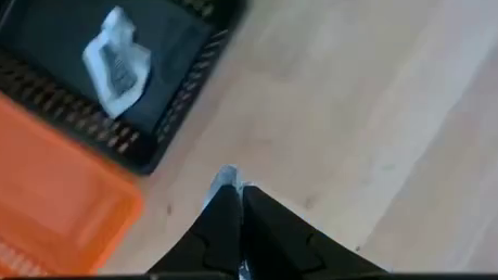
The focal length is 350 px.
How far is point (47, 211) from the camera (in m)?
0.244
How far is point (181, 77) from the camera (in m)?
0.233
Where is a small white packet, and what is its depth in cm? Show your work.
Location: (116, 58)
Endpoints: (99, 35), (138, 99)
Size in the image = sqrt((138 - 99)^2 + (99 - 35)^2) = 75 px
Actual size: about 4.6 cm
Depth = focal length * actual size / size in the image = 350 * 4.6 / 75 = 21.5 cm
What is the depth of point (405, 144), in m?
0.240
